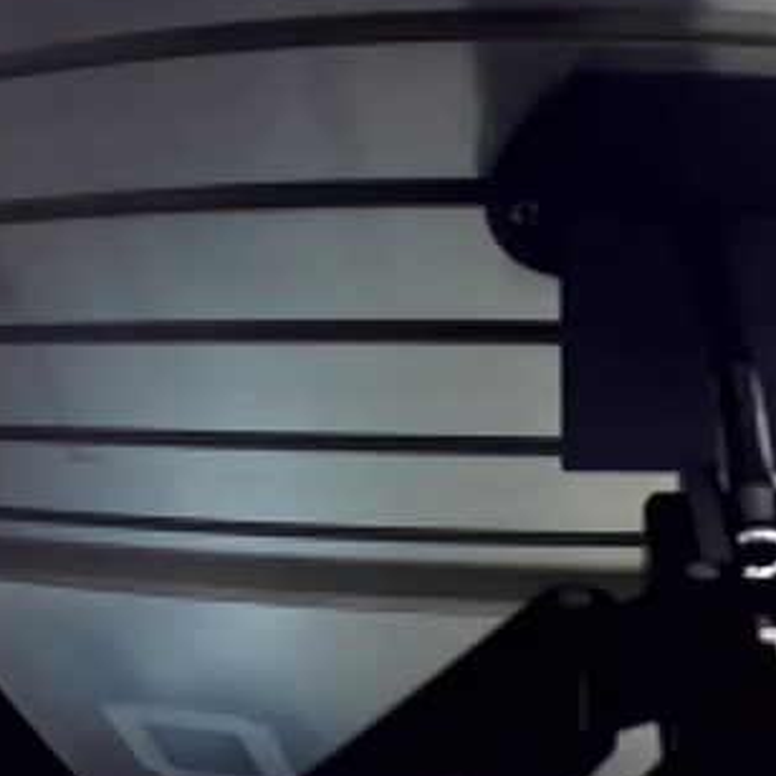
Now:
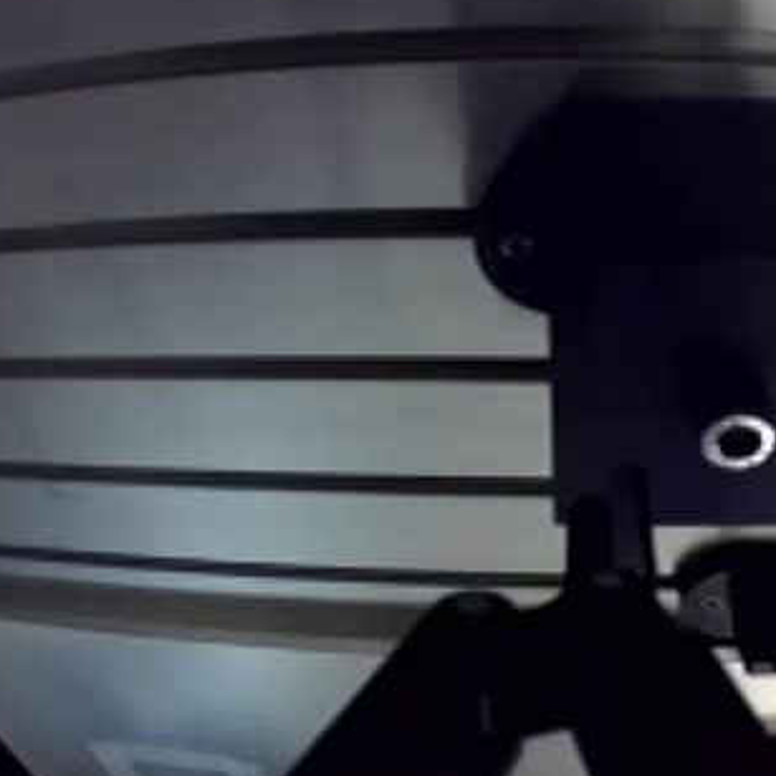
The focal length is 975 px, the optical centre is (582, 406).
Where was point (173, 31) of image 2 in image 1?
[199, 11]
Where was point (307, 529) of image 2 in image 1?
[320, 489]
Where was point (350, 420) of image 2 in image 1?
[363, 383]
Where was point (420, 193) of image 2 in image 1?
[433, 164]
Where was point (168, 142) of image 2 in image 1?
[193, 116]
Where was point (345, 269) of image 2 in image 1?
[361, 236]
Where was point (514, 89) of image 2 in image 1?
[523, 67]
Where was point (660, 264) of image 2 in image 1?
[660, 228]
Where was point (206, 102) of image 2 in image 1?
[230, 78]
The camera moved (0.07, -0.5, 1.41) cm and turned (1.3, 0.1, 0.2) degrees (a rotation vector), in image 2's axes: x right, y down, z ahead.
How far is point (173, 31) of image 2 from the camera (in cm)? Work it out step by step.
Same point in image 1: (199, 11)
Lens distortion: too large to triangulate
Depth by eye ≈ 20.9 cm
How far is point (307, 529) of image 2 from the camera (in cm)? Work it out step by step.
Same point in image 1: (320, 489)
Lens distortion: too large to triangulate
Depth by eye ≈ 33.3 cm
